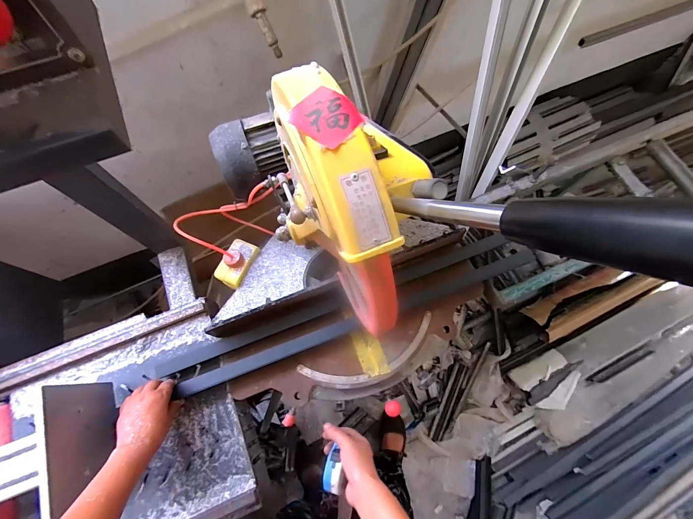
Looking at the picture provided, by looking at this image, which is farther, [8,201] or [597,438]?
[597,438]

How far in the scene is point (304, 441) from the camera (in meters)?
1.13

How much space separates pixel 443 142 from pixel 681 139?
1431 millimetres

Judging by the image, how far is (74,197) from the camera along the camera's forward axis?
52.4 cm

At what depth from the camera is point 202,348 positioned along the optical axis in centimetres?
62.1

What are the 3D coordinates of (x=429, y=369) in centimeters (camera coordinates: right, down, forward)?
(33.4, 44.5, 125.1)

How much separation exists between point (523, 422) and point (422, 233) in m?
1.02

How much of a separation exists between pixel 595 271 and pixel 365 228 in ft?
5.43

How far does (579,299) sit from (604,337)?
217 mm

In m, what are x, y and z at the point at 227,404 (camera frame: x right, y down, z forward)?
(-0.232, 0.284, 0.605)

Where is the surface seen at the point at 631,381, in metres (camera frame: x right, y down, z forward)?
(1.165, 0.497, 1.261)

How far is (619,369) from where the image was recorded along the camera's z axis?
127.7cm

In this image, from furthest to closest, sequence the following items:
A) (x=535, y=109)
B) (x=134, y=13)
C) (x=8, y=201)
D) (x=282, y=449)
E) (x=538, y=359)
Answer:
(x=535, y=109), (x=538, y=359), (x=282, y=449), (x=8, y=201), (x=134, y=13)

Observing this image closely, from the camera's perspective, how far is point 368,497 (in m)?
0.44

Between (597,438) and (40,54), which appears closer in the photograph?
(40,54)

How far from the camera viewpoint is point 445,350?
1.26m

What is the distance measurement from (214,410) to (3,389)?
1.394 feet

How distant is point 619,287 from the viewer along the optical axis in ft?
4.20

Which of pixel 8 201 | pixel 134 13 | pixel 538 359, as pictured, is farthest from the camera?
pixel 538 359

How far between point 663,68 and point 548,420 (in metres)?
1.92

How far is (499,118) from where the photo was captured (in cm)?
69.0

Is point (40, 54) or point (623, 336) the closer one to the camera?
point (40, 54)

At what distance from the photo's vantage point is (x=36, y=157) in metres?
0.22
